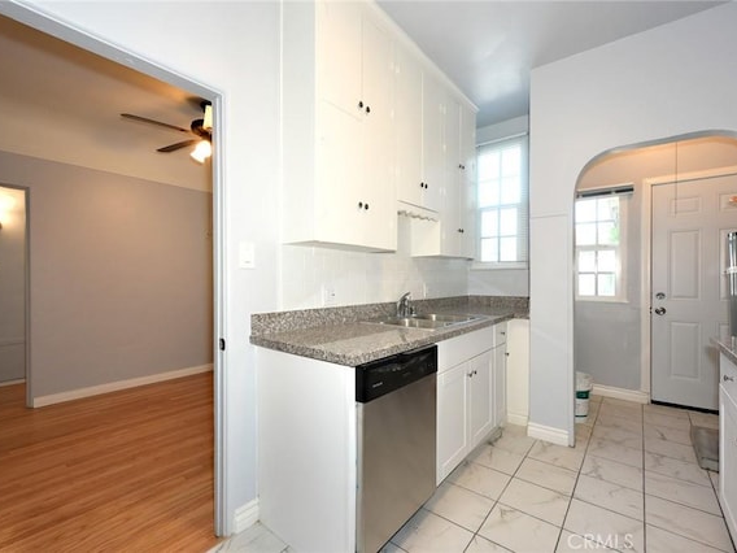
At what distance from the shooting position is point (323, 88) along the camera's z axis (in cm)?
180

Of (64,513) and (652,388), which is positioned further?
(652,388)

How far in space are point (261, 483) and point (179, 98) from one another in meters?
2.86

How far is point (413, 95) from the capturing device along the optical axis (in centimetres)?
256

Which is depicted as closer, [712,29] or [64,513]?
[64,513]

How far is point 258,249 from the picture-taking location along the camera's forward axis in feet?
5.95

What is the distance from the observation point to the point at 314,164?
1765 mm

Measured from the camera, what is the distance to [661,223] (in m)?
3.36

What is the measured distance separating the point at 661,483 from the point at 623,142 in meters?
2.16

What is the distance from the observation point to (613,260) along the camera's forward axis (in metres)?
3.57

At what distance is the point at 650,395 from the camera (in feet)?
11.2

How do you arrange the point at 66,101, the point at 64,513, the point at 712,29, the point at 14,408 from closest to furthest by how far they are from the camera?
the point at 64,513, the point at 712,29, the point at 66,101, the point at 14,408

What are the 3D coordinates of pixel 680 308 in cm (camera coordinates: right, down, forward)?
(280, 29, 328)

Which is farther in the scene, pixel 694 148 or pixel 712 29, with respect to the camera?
pixel 694 148

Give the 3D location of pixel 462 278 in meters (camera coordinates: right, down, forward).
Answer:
(0.98, 0.02, 3.73)

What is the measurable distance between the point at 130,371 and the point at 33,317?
1.09 metres

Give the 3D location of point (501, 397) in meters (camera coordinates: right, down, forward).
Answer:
(1.04, 0.95, 2.81)

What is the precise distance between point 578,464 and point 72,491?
3093mm

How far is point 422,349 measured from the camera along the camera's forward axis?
5.65 ft

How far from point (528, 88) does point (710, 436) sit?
301cm

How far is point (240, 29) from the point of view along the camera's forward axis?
5.70ft

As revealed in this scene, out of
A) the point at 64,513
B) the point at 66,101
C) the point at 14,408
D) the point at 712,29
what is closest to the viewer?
the point at 64,513

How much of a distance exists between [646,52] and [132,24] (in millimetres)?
2987
